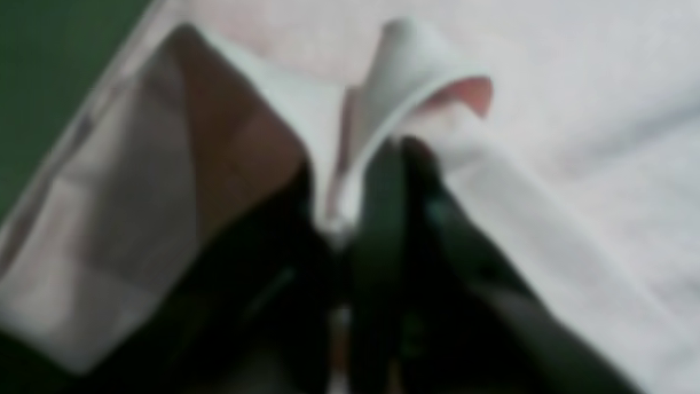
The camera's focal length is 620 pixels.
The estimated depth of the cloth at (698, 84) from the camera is 0.203 meters.
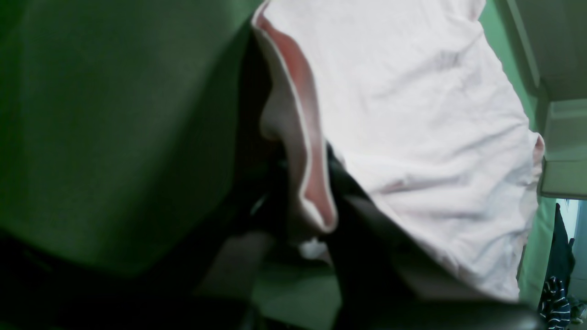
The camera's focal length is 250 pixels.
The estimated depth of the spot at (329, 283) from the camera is 0.230 meters.
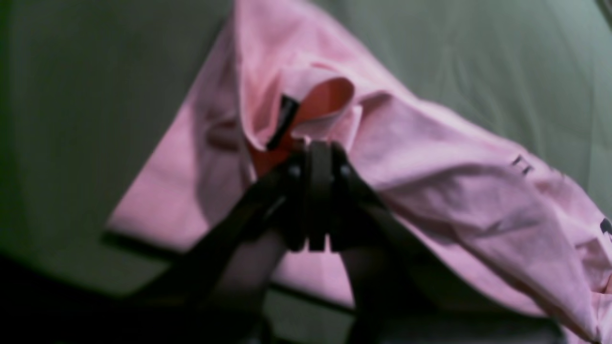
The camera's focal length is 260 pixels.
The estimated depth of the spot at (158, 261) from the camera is 0.127 meters.
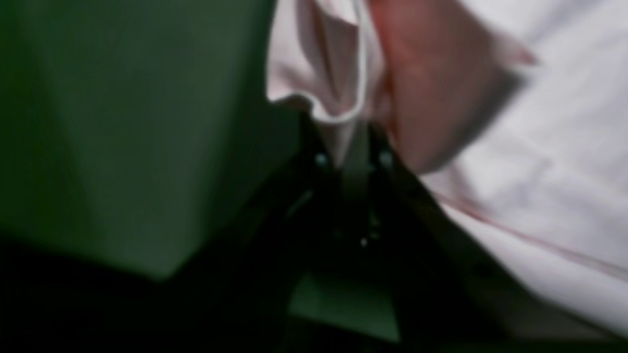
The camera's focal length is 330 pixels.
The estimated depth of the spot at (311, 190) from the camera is 0.090 meters.
